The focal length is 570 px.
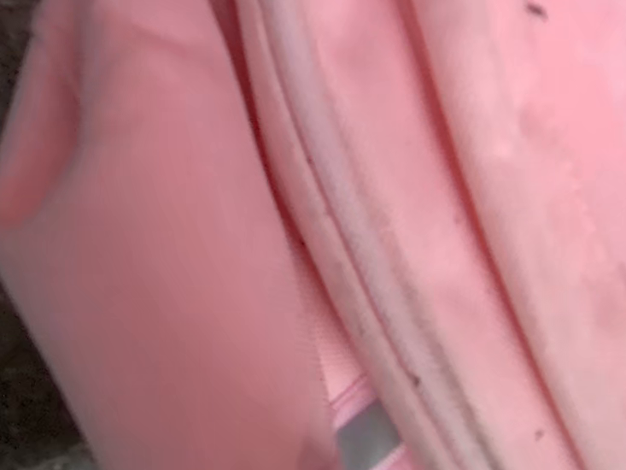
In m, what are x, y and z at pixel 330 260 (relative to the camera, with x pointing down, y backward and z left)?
(0.004, -0.100, -0.003)

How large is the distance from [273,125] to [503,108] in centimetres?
3.9

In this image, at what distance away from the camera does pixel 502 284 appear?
10.5 cm

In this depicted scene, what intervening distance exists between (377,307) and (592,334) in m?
0.040

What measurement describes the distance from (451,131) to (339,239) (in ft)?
0.086

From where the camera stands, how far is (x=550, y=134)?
0.103 meters

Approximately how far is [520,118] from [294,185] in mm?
41

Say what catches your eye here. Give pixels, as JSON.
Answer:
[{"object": "side fabric", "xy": [186, 297]}]

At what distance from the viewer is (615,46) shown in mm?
111

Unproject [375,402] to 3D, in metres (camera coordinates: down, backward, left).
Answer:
(0.029, -0.105, -0.011)

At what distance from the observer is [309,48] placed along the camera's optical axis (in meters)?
0.097

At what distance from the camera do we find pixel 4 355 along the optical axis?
106 millimetres

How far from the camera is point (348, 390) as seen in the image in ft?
0.342

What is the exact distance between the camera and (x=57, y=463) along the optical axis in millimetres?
111

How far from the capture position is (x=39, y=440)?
0.358 ft
